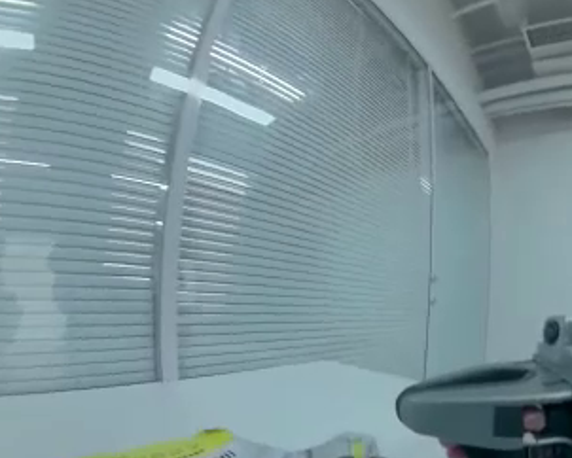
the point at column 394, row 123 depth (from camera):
1157 mm.
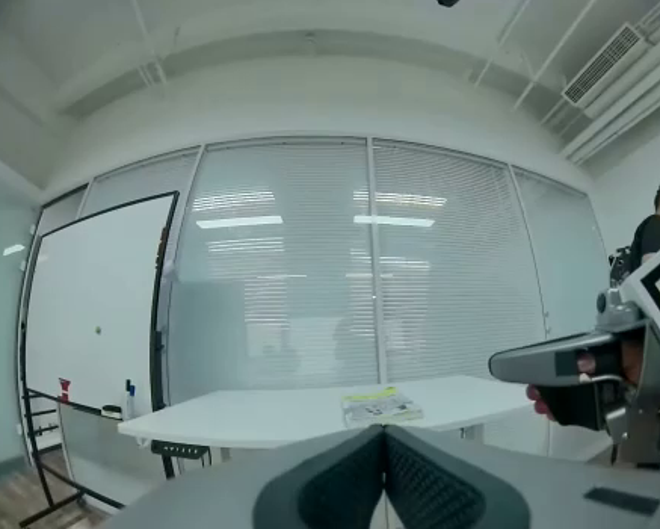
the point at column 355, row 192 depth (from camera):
1305 mm.
